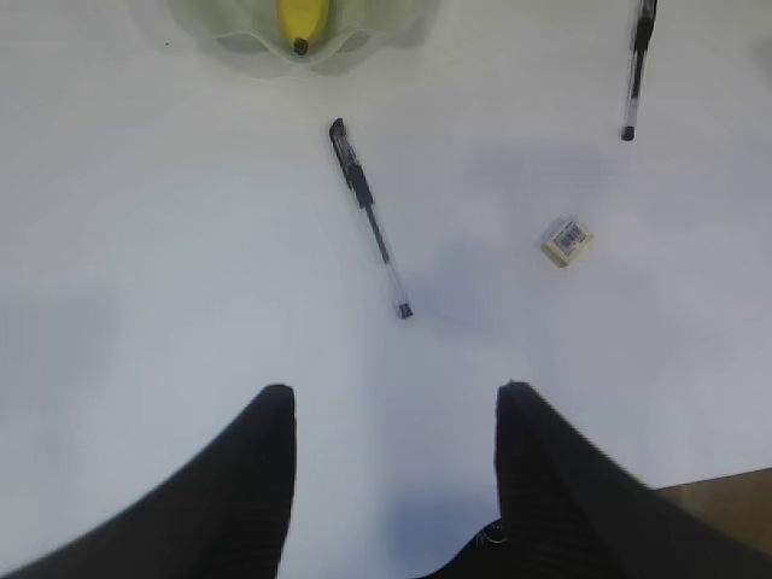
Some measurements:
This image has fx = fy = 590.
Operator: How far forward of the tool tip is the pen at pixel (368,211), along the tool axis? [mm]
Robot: 301 millimetres
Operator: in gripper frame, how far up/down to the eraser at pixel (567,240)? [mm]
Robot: 60 millimetres down
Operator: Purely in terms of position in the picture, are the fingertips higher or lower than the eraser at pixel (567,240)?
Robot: Lower
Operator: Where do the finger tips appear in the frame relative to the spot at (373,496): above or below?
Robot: Above
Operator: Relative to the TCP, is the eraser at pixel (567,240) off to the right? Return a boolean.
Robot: True
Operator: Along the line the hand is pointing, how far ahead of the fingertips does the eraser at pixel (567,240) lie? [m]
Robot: 0.304 metres
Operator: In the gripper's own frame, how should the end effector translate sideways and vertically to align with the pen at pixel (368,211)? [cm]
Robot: 1.7 centimetres to the left / 3.8 centimetres down
